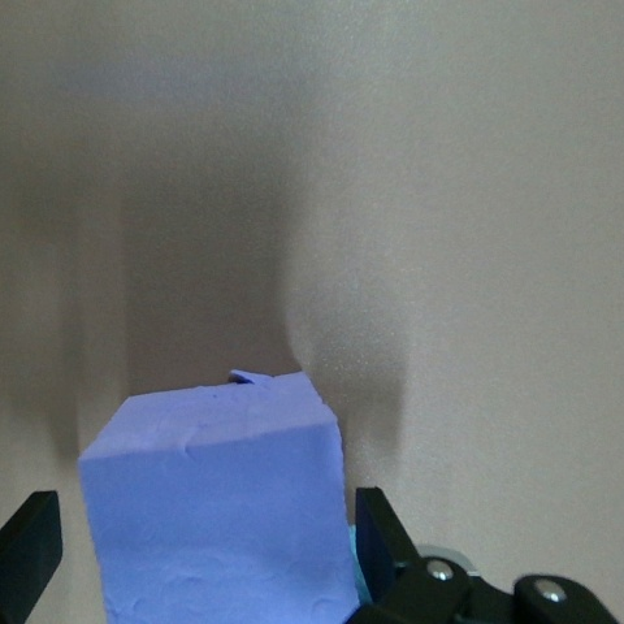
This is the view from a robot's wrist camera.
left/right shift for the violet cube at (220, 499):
right: 0.5cm
